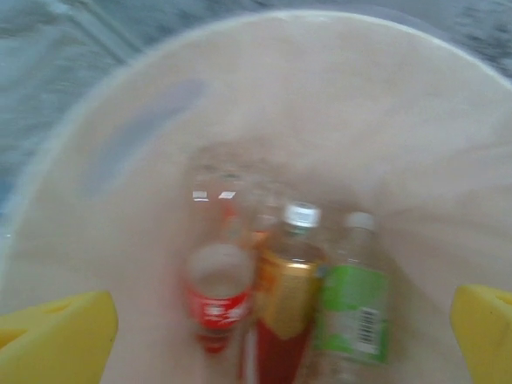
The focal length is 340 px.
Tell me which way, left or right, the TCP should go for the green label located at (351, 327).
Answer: right
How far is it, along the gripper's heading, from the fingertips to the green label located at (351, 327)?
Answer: 12.9 cm
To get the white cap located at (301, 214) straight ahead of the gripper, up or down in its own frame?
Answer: down
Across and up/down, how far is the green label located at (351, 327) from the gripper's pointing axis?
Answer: right by 5.8 cm, then down by 16.1 cm
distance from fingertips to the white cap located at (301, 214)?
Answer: 22.3 cm
